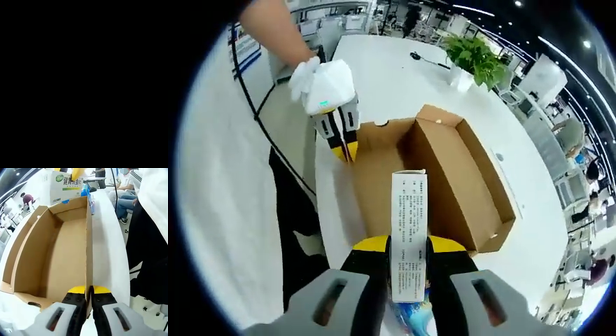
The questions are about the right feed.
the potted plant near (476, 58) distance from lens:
47.2cm
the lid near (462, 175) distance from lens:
28.9cm
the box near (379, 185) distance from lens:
31.1cm
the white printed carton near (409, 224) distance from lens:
10.7cm
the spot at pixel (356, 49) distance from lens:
69.4cm
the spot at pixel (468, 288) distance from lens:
4.5cm
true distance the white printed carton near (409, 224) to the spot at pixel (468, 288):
6.7cm
